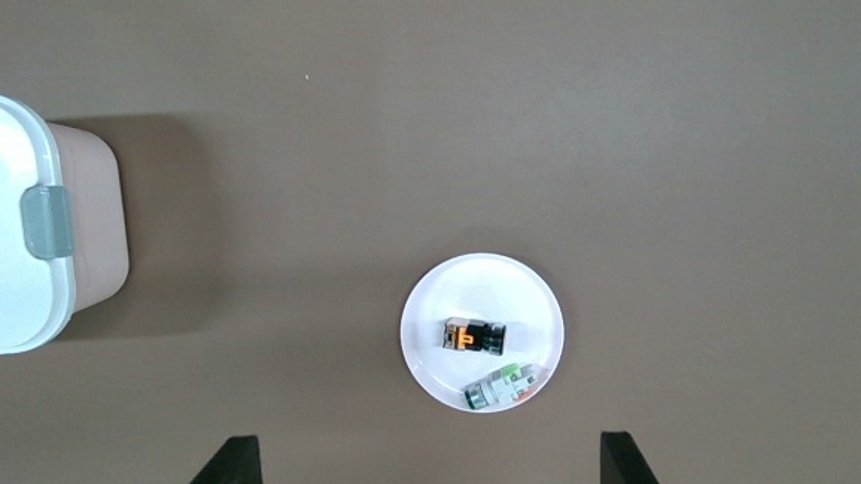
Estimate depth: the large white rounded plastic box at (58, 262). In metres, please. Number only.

0.518

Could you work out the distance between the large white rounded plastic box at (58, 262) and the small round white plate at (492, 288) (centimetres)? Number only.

42.5

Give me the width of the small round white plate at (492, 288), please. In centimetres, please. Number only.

18.1

